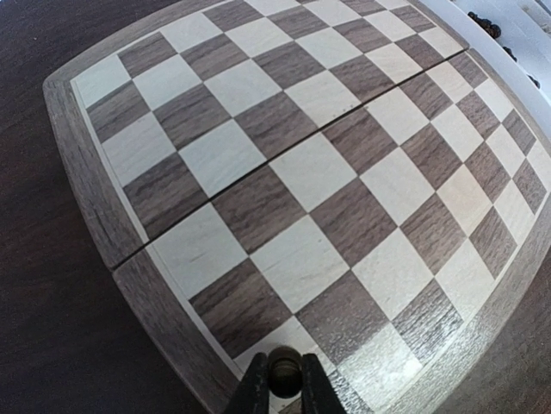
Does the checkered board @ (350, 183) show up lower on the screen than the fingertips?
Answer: no
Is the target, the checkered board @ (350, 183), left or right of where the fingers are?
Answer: right
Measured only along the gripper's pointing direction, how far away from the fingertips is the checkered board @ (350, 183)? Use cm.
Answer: 6.1
